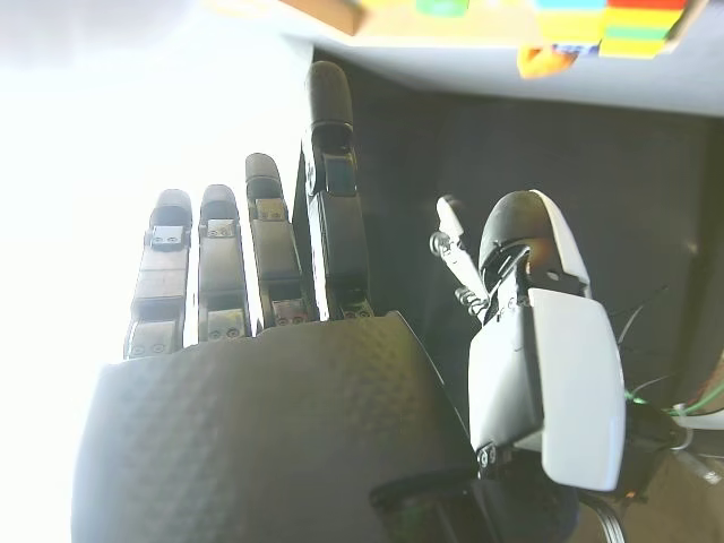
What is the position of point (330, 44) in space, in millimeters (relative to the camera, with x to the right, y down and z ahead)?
(-47, -345, 492)

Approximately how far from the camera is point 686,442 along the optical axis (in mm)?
405

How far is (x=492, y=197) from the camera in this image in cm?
80.8

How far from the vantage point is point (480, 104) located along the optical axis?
2.547 feet

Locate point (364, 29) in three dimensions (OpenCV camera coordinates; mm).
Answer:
(0, -228, 305)

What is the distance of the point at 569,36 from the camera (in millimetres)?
200

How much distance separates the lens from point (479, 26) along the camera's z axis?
0.258 metres

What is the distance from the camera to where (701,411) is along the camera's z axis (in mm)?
423

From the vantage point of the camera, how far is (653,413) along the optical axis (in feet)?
1.318

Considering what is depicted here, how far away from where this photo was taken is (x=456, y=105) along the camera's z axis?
78.2 centimetres

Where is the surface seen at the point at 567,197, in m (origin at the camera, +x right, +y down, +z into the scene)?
(0.457, -0.211, 0.797)

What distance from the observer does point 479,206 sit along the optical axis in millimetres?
815
